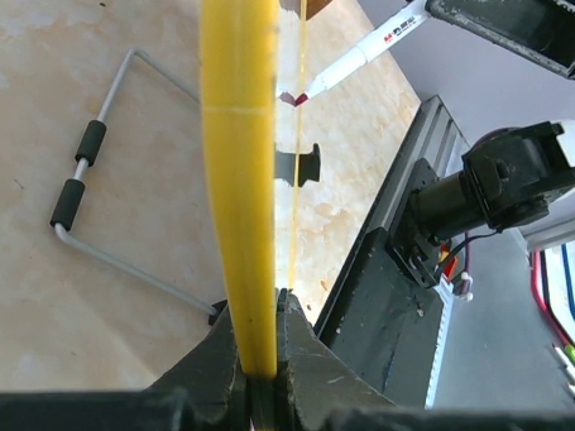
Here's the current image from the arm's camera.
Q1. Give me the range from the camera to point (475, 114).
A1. 78.9 centimetres.

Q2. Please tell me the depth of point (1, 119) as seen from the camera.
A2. 23.7 centimetres.

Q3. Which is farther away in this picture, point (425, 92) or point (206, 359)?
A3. Point (425, 92).

